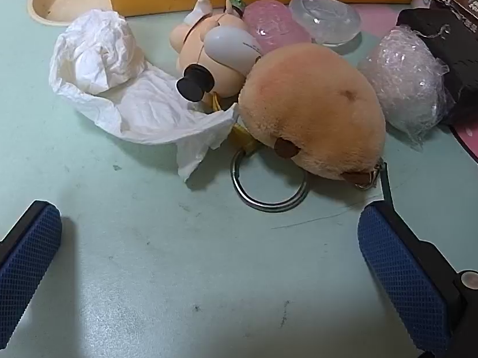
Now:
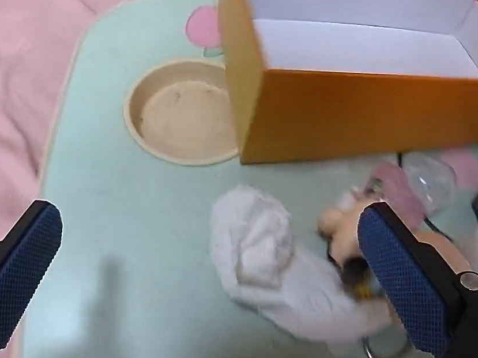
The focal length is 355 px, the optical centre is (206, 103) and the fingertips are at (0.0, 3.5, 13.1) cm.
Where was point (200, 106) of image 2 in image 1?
out of view
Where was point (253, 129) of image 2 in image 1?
out of view
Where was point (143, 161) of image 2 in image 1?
[40, 31]
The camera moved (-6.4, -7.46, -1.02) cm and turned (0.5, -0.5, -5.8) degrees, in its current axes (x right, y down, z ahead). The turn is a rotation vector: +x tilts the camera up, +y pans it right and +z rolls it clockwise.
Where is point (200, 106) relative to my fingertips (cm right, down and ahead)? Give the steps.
Same point in image 1: out of view, so can't triangulate
Depth ≈ 21.7 cm
Right of the camera = (x − centre x) × depth / focal length = (200 − 206) × 21.7 / 355 = -0.4 cm
Down from the camera = (y − centre y) × depth / focal length = (106 − 103) × 21.7 / 355 = 0.2 cm
Offset = (right, down, depth) − fingertips = (-0.4, 0.2, 21.7) − (0.0, 3.5, 13.1) = (-0.4, -3.3, 8.6) cm
Would closing now pinch that exact spot? no
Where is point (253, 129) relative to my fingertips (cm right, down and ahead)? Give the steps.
Same point in image 1: out of view, so can't triangulate
Depth ≈ 15.6 cm
Right of the camera = (x − centre x) × depth / focal length = (253 − 206) × 15.6 / 355 = 2.1 cm
Down from the camera = (y − centre y) × depth / focal length = (129 − 103) × 15.6 / 355 = 1.1 cm
Offset = (right, down, depth) − fingertips = (2.1, 1.1, 15.6) − (0.0, 3.5, 13.1) = (2.1, -2.4, 2.5) cm
Would closing now pinch that exact spot? no
